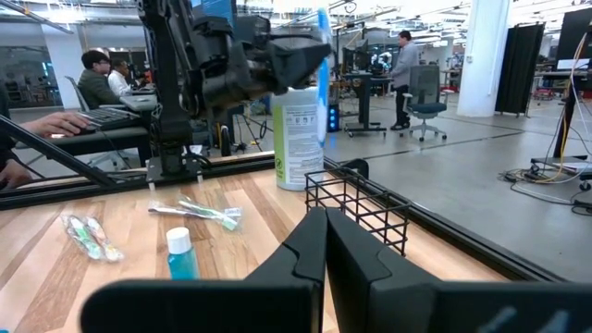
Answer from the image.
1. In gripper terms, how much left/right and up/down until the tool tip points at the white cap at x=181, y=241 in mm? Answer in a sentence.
Relative to where the gripper currently aims, the white cap at x=181, y=241 lies 121 millimetres to the left and 113 millimetres down.
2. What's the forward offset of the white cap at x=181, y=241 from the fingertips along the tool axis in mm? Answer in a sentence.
Ignoring sideways offset, the white cap at x=181, y=241 is ahead of the fingertips along the approach axis by 147 millimetres.
